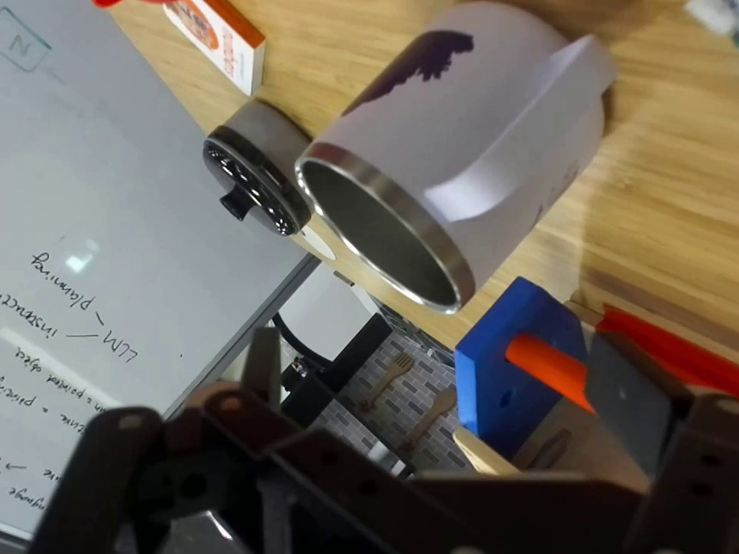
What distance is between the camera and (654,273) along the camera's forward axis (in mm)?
307

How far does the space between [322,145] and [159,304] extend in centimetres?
127.5

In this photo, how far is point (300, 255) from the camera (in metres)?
1.570

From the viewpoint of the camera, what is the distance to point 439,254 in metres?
0.200

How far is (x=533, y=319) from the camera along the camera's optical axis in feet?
1.105

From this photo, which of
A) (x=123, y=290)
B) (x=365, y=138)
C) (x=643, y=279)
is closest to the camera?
(x=365, y=138)

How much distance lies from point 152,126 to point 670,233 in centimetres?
119.3

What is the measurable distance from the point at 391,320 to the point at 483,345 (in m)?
0.983

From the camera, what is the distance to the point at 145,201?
4.199 ft

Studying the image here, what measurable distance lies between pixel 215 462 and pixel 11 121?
1231mm

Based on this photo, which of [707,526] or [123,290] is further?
[123,290]

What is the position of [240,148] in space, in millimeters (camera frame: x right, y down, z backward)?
(-114, -114, -494)

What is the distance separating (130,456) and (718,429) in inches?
4.26

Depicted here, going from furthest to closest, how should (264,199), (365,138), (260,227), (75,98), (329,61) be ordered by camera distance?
(260,227) → (75,98) → (264,199) → (329,61) → (365,138)

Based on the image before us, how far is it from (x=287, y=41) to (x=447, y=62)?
216 millimetres

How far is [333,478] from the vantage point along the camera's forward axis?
0.285ft

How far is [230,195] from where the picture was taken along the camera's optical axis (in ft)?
1.765

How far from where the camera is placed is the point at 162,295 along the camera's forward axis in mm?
1375

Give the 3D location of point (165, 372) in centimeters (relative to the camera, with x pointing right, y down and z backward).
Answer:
(-53.4, 25.0, -144.2)

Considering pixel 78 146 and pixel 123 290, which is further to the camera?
pixel 123 290

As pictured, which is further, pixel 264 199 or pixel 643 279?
pixel 264 199

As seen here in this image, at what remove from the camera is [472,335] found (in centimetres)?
32.5

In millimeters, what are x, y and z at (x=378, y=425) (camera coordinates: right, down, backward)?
(18, 323, -1234)
